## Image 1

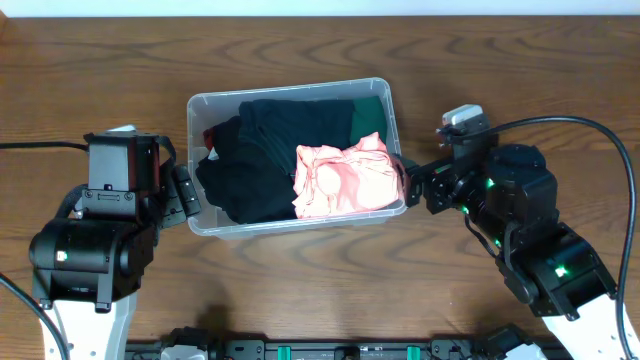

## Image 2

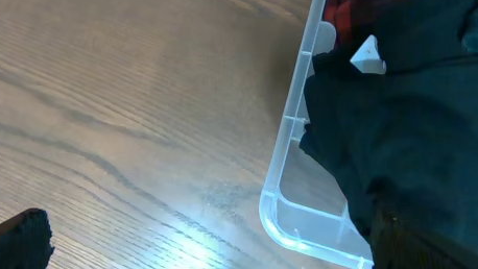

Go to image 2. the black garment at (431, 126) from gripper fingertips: 8.0 in.
